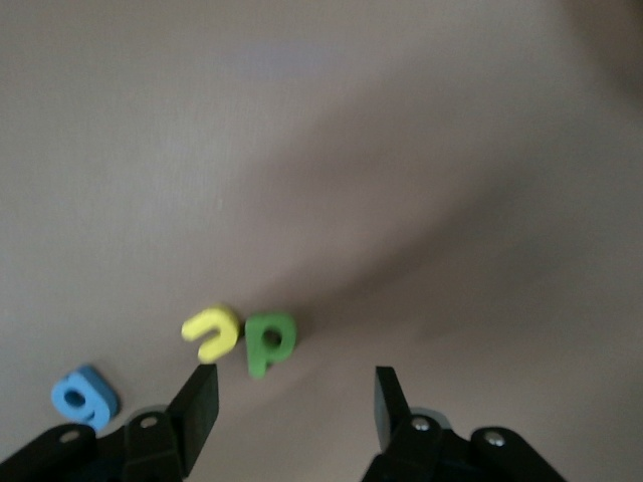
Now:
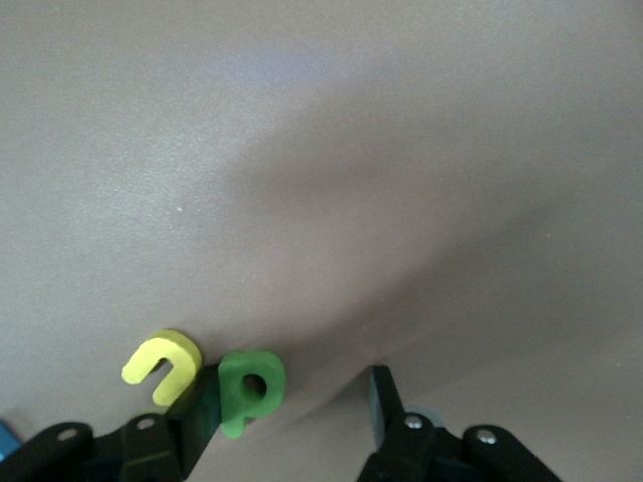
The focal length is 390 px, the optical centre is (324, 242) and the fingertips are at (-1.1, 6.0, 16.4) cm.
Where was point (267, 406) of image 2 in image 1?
[283, 352]
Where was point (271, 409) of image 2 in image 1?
[286, 354]
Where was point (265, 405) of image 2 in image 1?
[281, 352]
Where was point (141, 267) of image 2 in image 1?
[192, 249]
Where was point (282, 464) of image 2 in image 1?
[298, 396]
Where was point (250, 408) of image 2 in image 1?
[269, 355]
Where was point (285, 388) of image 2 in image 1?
[296, 339]
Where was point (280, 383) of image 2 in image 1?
[292, 336]
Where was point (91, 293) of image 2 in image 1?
[155, 272]
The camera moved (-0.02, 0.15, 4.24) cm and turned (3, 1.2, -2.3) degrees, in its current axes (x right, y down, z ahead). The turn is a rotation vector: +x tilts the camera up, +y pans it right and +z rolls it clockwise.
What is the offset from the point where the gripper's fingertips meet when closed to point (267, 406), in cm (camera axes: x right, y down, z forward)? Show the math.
Match in image 1: (283, 352)
Lens distortion: small
Corrected for the turn = (283, 352) rotated by (-3, -1.2, 2.3) degrees = (269, 373)
Parallax in y = 373 - 406 = -33 px
Pixels from centre = 373 - 242 = 131 px
Depth = (focal length * move down - pixels from centre * move ahead) / parallax = (390 * 0.15 - 131 * 4.24) / (-33) = (58.5 - 555.44) / (-33) = -496.94 / (-33) = 15.1 cm
Right of the camera = (x - centre x) * depth / focal length = (267 - 324) * 15.1 / 390 = -2.2 cm
Down from the camera = (y - centre y) * depth / focal length = (406 - 242) * 15.1 / 390 = 6.3 cm
From the fingertips = (right, down, depth) - fingertips = (-2.2, 6.3, 15.1) - (-1.1, 6.0, 16.4) = (-1.1, 0.3, -1.3) cm
Between the fingers? yes
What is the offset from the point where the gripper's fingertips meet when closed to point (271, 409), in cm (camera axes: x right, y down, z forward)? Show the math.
Match in image 1: (286, 354)
Lens distortion: small
Corrected for the turn = (286, 354) rotated by (-3, -1.2, 2.3) degrees = (272, 375)
Parallax in y = 375 - 409 = -34 px
Pixels from centre = 375 - 242 = 133 px
Depth = (focal length * move down - pixels from centre * move ahead) / parallax = (390 * 0.15 - 133 * 4.24) / (-34) = (58.5 - 563.92) / (-34) = -505.42 / (-34) = 14.9 cm
Right of the camera = (x - centre x) * depth / focal length = (271 - 324) * 14.9 / 390 = -2.0 cm
Down from the camera = (y - centre y) * depth / focal length = (409 - 242) * 14.9 / 390 = 6.4 cm
From the fingertips = (right, down, depth) - fingertips = (-2.0, 6.4, 14.9) - (-1.1, 6.0, 16.4) = (-0.9, 0.4, -1.5) cm
Between the fingers? yes
